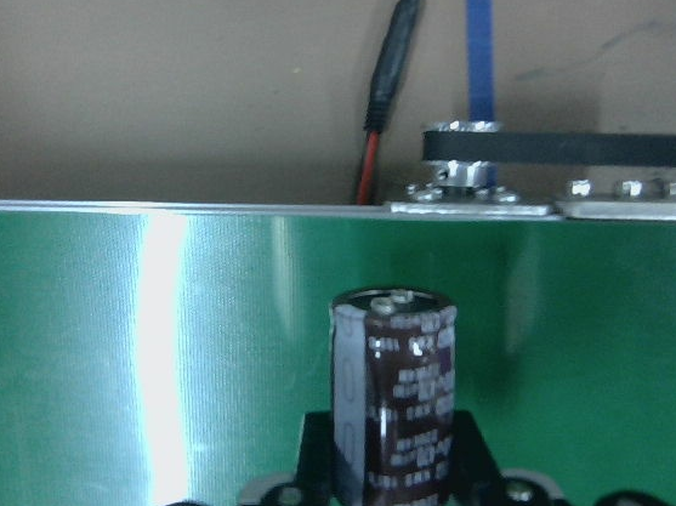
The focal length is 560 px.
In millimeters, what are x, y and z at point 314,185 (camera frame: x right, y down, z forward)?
(-9, -28, 228)

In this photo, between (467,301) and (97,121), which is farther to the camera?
(97,121)

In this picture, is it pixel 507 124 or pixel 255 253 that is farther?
pixel 507 124

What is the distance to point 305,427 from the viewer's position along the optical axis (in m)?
0.150

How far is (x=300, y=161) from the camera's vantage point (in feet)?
0.745

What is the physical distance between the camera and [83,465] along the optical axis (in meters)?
0.187

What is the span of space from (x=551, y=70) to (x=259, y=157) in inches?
4.69

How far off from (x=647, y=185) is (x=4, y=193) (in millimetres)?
248

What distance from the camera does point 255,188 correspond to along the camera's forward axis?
231 millimetres

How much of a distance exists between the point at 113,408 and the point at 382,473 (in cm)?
9.6

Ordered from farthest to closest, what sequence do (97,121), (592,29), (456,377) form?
1. (97,121)
2. (592,29)
3. (456,377)

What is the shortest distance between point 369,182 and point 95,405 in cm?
12.6

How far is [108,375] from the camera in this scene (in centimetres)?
18.1

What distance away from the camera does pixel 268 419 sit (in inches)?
6.97

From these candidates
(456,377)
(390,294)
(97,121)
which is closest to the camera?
(390,294)

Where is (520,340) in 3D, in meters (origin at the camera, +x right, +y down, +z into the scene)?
(0.053, 0.025, 0.163)

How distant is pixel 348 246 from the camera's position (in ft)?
0.540

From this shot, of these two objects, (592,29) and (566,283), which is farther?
(592,29)

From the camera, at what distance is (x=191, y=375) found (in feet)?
0.584

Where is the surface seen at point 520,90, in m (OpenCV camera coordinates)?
(0.070, -0.063, 0.213)

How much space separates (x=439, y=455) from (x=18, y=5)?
0.774 ft

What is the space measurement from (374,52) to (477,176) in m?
0.073

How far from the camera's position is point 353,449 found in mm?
137
